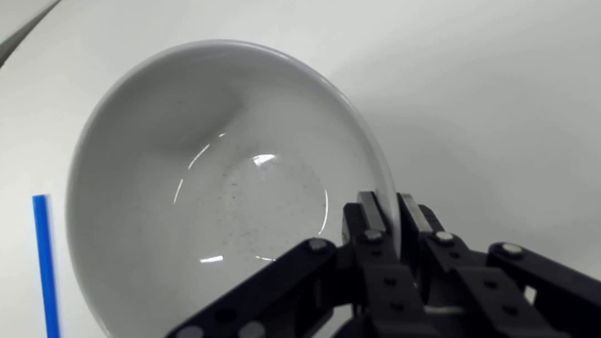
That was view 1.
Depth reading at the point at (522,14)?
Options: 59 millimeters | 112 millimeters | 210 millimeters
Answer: 210 millimeters
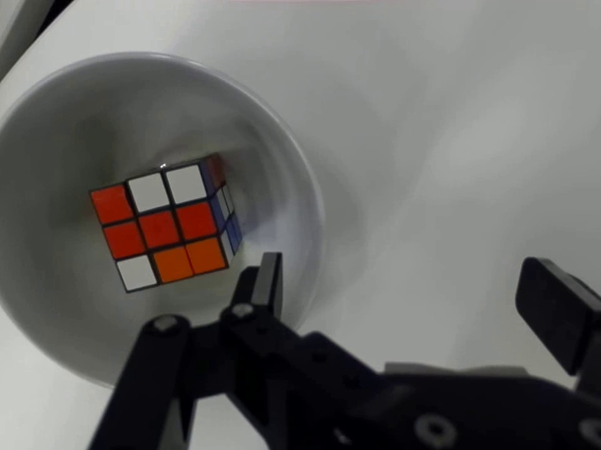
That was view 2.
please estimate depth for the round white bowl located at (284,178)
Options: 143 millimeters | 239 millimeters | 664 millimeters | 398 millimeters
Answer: 239 millimeters
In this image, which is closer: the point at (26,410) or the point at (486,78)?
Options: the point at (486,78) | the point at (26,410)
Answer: the point at (486,78)
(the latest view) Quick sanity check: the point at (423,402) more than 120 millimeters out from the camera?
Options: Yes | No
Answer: No
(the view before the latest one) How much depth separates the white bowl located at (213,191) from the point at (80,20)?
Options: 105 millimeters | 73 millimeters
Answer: 73 millimeters
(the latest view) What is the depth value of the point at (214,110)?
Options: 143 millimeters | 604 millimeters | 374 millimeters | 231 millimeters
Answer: 231 millimeters
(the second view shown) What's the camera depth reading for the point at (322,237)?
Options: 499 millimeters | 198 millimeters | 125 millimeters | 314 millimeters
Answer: 198 millimeters
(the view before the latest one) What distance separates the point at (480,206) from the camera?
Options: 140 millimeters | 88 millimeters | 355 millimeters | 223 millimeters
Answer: 223 millimeters
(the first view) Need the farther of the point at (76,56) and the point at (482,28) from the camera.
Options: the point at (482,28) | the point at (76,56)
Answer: the point at (76,56)
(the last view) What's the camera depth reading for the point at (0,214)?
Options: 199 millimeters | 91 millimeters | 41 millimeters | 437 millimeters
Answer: 199 millimeters
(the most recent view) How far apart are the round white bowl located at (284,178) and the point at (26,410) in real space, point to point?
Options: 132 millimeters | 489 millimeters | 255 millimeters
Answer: 255 millimeters
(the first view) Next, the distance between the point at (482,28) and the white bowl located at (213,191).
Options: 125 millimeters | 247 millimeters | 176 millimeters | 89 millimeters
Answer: 176 millimeters
